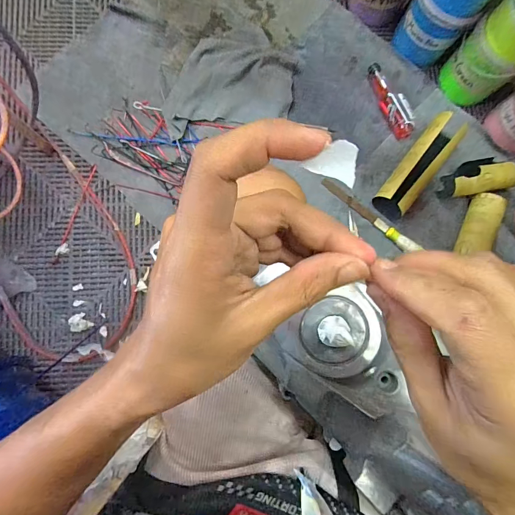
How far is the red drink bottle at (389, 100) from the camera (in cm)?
89.4
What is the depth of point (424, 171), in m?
0.814
